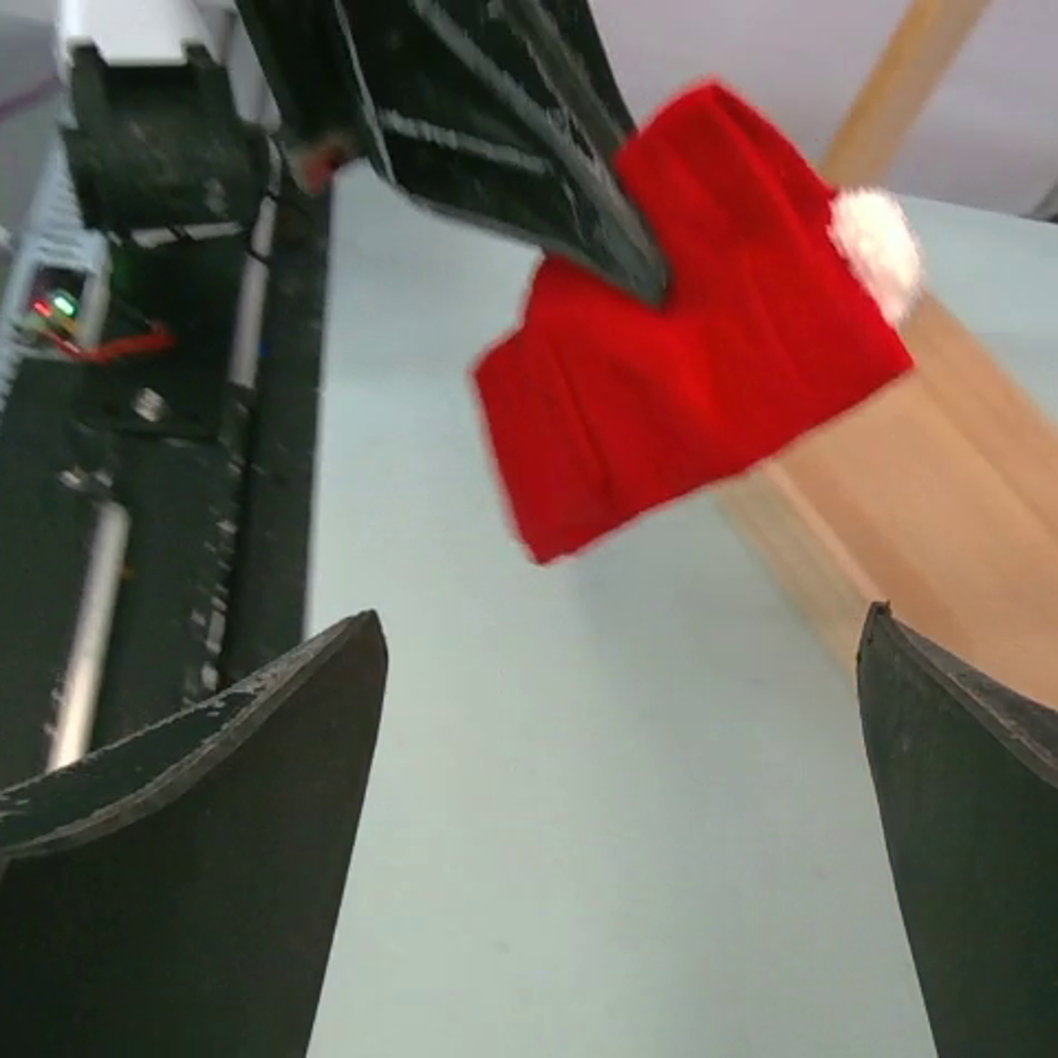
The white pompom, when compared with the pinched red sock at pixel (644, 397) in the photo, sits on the right.
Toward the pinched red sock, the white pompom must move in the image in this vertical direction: down.
